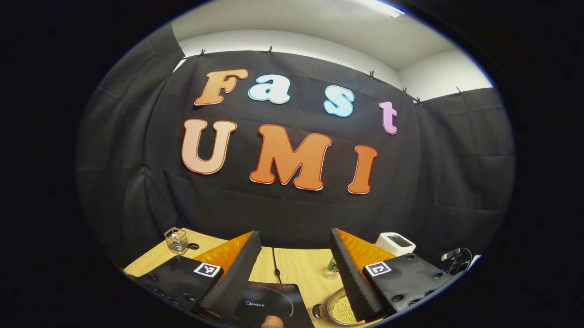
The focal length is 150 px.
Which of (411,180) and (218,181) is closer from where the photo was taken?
(218,181)

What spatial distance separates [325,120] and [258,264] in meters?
0.790

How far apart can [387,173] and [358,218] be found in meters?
0.330

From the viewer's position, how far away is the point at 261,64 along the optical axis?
0.714 metres

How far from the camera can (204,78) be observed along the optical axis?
644mm

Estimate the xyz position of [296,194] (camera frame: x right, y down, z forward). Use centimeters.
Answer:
(1.9, 15.7, 64.5)

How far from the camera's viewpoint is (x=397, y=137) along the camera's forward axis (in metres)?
0.755

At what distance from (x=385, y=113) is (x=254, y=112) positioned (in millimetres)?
798

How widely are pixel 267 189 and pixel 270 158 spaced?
156mm

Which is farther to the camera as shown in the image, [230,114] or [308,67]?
[308,67]

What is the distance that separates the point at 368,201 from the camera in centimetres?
69.1

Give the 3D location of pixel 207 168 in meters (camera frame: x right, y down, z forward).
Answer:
(-0.385, 0.020, 0.592)

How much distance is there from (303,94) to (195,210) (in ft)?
2.889

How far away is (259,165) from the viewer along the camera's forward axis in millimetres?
625

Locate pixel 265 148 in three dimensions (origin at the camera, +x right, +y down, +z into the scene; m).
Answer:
(-0.114, -0.078, 0.632)

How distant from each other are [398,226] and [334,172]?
0.612 metres

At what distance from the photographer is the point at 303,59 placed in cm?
76.2

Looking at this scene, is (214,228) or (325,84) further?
(325,84)

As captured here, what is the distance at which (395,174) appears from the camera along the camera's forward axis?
0.722 metres

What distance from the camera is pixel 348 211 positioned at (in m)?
0.683

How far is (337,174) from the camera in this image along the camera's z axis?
674 mm
